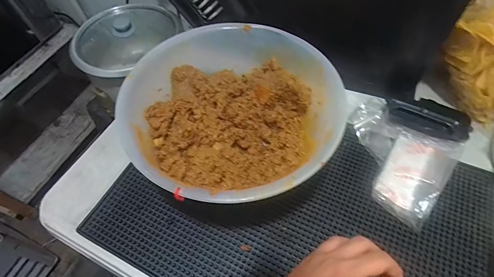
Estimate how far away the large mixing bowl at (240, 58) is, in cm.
35.3
